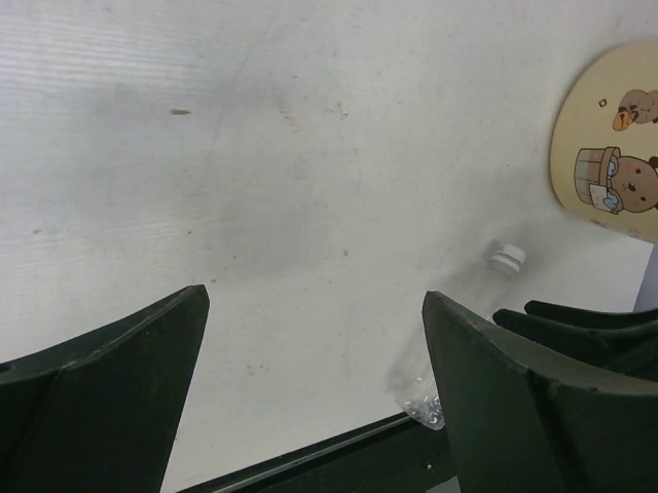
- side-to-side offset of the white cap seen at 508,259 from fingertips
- right: 21.5 cm
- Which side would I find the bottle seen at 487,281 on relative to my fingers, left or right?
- right
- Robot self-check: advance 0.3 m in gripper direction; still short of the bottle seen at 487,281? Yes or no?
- no
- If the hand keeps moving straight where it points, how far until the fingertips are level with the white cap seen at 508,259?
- 21.3 cm
